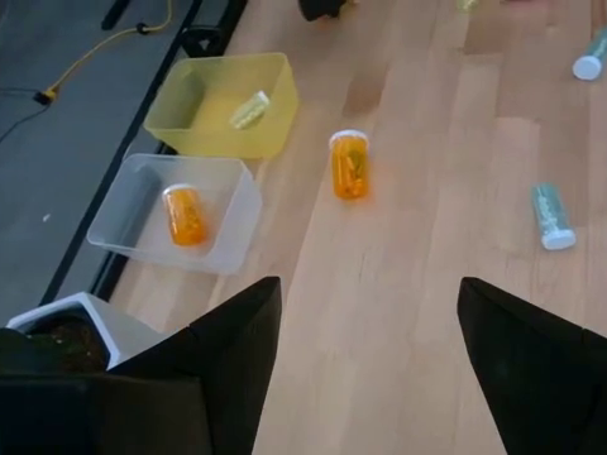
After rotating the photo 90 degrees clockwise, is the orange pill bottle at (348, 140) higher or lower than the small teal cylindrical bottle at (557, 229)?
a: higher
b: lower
a
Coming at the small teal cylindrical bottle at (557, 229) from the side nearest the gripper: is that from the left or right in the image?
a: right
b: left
b
